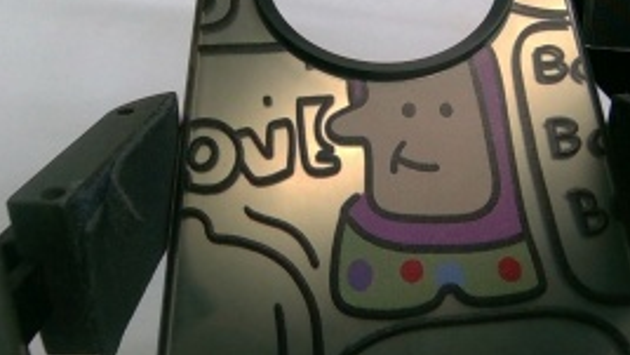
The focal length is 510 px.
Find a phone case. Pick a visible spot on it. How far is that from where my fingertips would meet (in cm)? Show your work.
Where the fingertips would meet: pixel (383, 124), depth ≈ 11.2 cm
Phone case: pixel (403, 262), depth ≈ 8.1 cm
Ahead = object depth − fingertip depth = 8.1 − 11.2 = -3.1 cm
Right of the fingertips ≈ 0.0 cm
Down from the fingertips ≈ 2.1 cm
Straight-line distance = √(ahead² + right² + down²) = √((-3.1)² + 0.0² + 2.1²) = 3.7 cm
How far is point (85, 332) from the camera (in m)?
0.070
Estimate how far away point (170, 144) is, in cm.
9.0
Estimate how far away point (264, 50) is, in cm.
9.4
